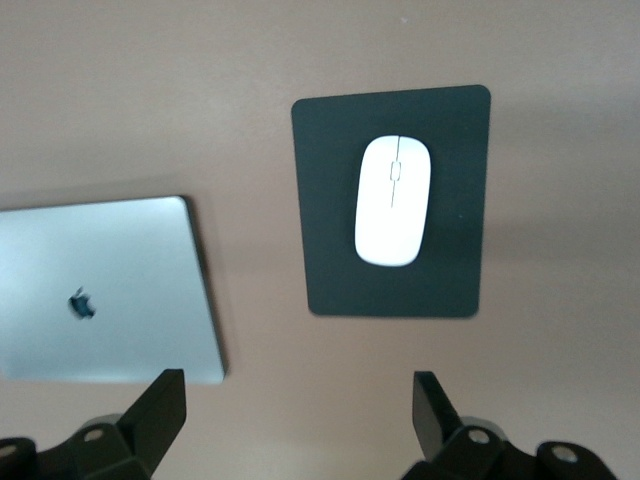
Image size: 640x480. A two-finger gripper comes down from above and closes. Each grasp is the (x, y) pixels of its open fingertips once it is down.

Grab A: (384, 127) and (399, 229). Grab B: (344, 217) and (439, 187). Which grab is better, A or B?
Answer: B

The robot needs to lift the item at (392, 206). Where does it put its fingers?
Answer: [[347, 198], [437, 204]]

